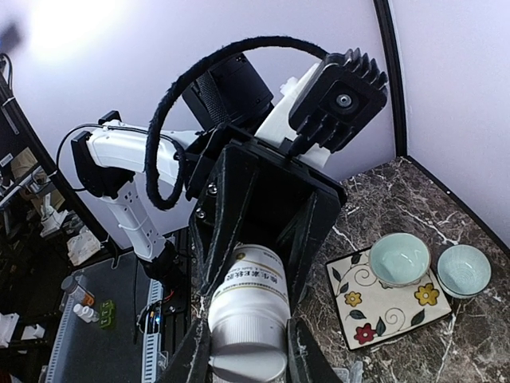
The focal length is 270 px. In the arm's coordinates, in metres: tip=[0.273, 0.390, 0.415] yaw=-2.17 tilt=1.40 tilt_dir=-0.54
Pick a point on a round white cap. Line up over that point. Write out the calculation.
Round white cap: pixel (249, 353)
Spot straight below the gripper: (248, 330)
Offset right in the picture ≈ 0.003 m
Offset up in the picture ≈ -0.013 m
Picture right, in the arm's axes = (cos(yaw), sin(yaw)) = (cos(-2.17), sin(-2.17)) = (-0.564, -0.826)
Picture up, in the arm's axes = (-sin(yaw), cos(yaw)) = (0.826, -0.564)
Move = offset right × picture right + offset up × picture up = 0.003 × (-0.564, -0.826) + (-0.013) × (0.826, -0.564) = (-0.012, 0.005) m
Goal = tip + move = (0.273, 0.390) + (-0.012, 0.005) = (0.261, 0.395) m
Distance to move = √((-0.012)² + 0.005²) = 0.013 m
Already lined up (within 0.02 m)? 0.013 < 0.02, so yes
